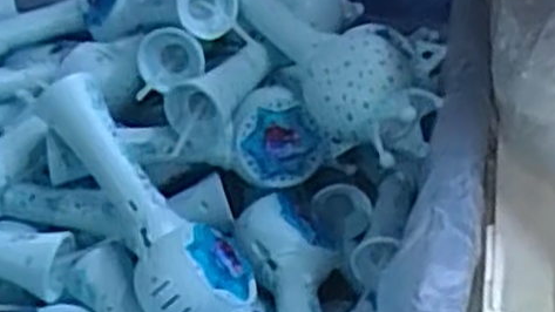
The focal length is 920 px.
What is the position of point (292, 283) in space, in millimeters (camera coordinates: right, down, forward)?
(11, 88, 636)

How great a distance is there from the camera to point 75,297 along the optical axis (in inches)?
25.80

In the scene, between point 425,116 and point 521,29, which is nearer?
point 521,29

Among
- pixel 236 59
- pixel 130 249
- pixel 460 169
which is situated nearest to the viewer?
pixel 460 169

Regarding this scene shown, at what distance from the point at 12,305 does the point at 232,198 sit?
179 mm

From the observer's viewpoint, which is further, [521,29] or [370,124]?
[370,124]

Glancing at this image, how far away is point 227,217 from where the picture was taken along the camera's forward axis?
69.6 cm

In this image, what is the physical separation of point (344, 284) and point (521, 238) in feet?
0.63

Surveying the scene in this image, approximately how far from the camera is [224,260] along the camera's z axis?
605 mm

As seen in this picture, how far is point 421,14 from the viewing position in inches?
33.14

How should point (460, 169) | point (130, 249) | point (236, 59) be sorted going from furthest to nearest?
point (236, 59) > point (130, 249) > point (460, 169)

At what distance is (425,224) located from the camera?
520mm

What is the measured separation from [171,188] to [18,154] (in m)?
0.12

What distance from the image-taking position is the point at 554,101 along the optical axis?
0.53m

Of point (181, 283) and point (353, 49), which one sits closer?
point (181, 283)

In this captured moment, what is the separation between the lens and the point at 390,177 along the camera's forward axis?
755 millimetres

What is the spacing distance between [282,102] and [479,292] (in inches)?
10.05

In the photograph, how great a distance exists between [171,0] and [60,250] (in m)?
0.23

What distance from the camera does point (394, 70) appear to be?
656mm

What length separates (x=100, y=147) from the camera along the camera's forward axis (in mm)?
669

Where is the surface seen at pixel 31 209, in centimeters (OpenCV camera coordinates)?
(-18.0, 3.9, 68.3)

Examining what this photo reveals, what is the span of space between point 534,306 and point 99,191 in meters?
0.33

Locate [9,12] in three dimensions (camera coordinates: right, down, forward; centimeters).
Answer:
(-25.5, -13.7, 89.6)
